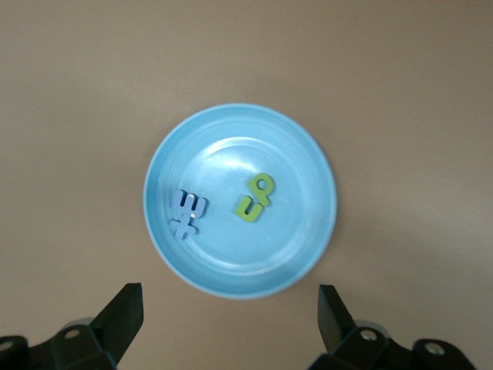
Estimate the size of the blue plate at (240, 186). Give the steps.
True size ≈ 20.0 cm
Edge pixels: (171, 132), (309, 270)
Size in pixels = √((309 - 171)² + (270 - 132)²) = 195 px
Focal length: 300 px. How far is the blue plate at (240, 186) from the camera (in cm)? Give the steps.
Distance = focal length × true size / size in pixels = 300 × 20.0 / 195 = 30.8 cm
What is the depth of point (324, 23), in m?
0.308
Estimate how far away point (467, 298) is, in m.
0.301
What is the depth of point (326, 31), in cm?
30.8
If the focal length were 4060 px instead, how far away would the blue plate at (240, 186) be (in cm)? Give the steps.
Distance = focal length × true size / size in pixels = 4060 × 20.0 / 195 = 416.4 cm
